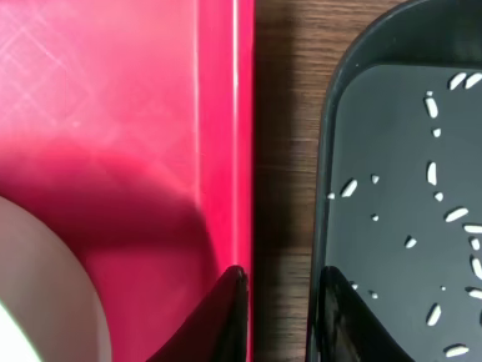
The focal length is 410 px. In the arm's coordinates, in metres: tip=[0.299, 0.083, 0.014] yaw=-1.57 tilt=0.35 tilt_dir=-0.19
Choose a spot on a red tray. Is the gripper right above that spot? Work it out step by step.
Red tray: pixel (70, 18)
Where the gripper would land: (274, 232)
Offset right in the image: about -0.064 m
Offset up in the image: about 0.069 m
Image right, in the arm's axes = (cos(yaw), sin(yaw)) = (cos(-1.57), sin(-1.57)) = (0.001, -1.000)
Image up, in the arm's axes = (-sin(yaw), cos(yaw)) = (1.000, 0.001)
Move = offset right * image right + offset up * image up = -0.064 * (0.001, -1.000) + 0.069 * (1.000, 0.001) = (0.069, 0.064) m
Goal = tip + move = (0.299, 0.083) + (0.069, 0.064) = (0.368, 0.147) m
Length of the move = sqrt(0.069^2 + 0.064^2) = 0.094 m
Lined up (within 0.02 m)? 0.094 >= 0.02, so no
